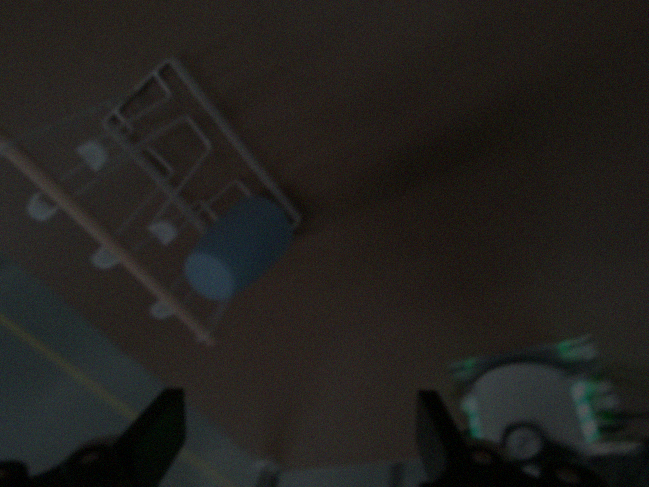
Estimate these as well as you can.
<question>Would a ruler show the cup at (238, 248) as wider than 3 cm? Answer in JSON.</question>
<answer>{"value": true}</answer>
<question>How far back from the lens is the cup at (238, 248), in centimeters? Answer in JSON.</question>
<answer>{"value_cm": 37.9}</answer>
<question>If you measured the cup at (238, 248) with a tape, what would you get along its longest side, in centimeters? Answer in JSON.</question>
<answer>{"value_cm": 12.8}</answer>
